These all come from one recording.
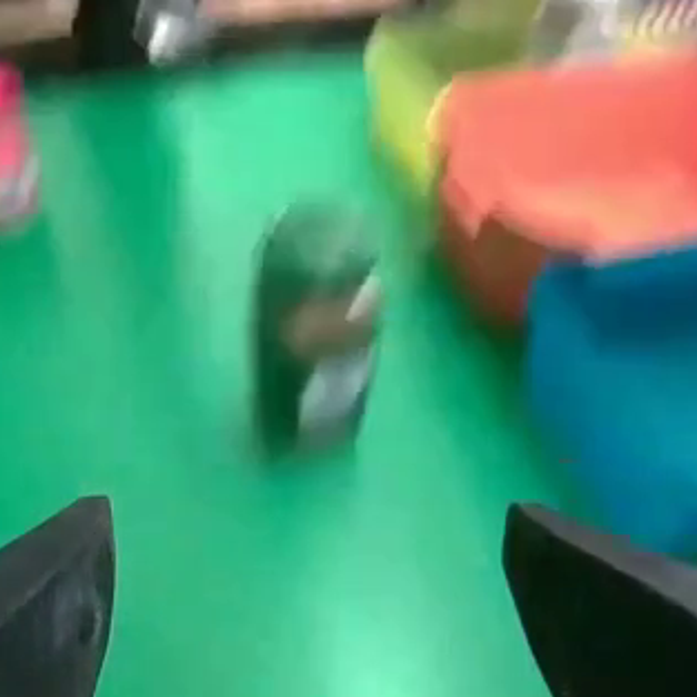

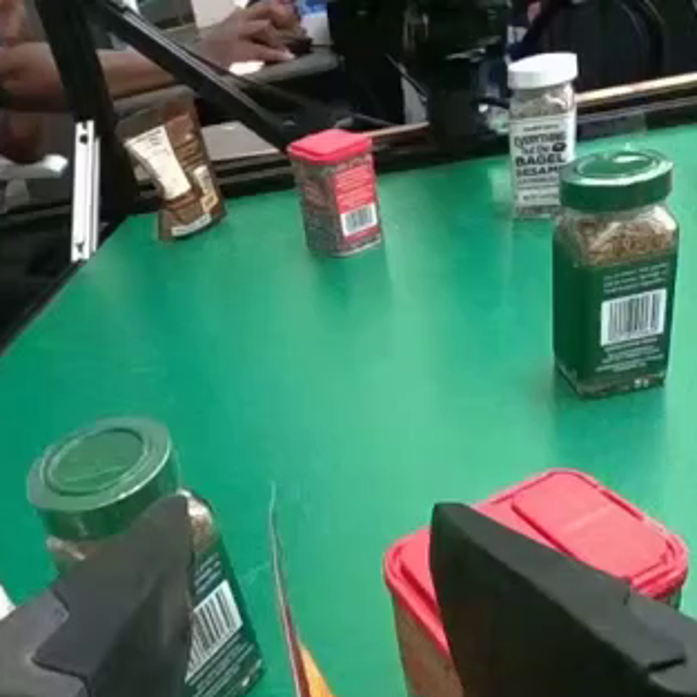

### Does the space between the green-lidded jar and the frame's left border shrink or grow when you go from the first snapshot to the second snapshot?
grow

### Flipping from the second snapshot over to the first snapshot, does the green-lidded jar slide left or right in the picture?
left

